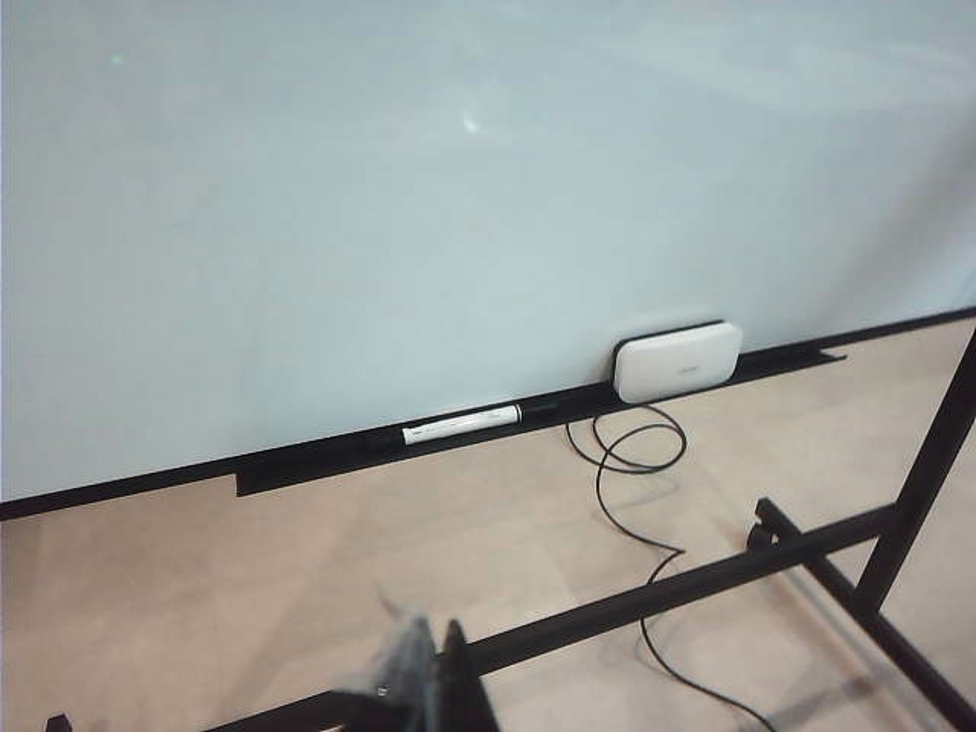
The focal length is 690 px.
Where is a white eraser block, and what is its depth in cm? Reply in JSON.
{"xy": [690, 359], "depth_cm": 64.6}
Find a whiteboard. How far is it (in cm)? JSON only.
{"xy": [296, 221], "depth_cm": 47.3}
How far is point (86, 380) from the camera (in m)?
0.480
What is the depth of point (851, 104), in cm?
59.0
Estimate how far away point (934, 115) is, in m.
0.632
